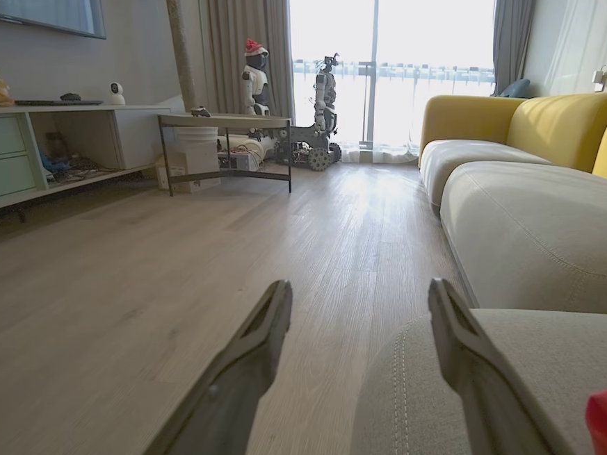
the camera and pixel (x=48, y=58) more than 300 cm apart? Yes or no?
no
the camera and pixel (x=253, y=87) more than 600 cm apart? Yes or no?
no
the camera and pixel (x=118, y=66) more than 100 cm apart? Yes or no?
yes
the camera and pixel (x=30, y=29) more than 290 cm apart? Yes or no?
no
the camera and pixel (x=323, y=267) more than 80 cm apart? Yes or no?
yes
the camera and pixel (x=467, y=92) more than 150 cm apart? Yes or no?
yes
